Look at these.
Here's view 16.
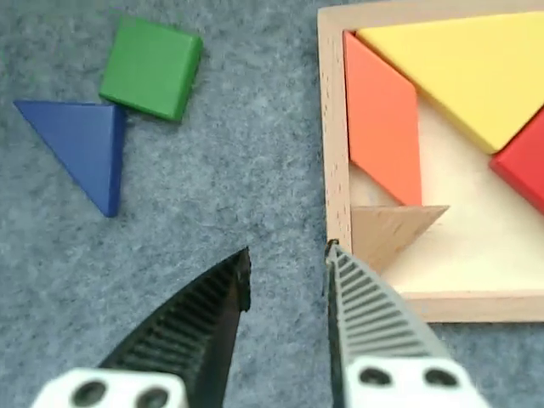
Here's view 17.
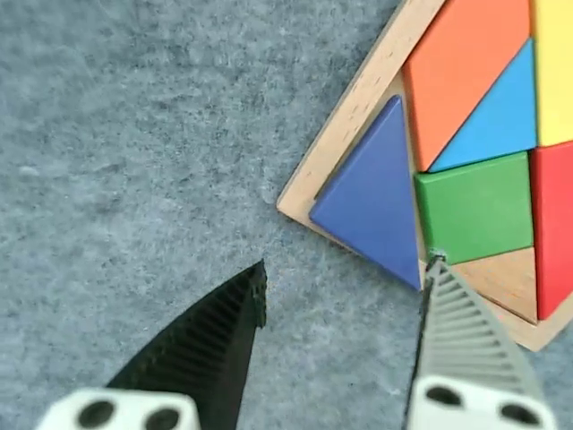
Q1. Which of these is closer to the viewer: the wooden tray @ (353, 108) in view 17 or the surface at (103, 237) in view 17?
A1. The wooden tray @ (353, 108) in view 17

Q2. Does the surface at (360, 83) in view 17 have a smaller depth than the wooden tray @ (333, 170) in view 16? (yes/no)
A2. Yes

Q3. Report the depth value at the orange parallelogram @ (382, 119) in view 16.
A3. 5.7 in

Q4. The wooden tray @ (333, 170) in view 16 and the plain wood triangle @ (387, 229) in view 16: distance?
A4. 1.2 in

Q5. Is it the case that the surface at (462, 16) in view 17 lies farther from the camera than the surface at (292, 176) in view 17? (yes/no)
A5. No

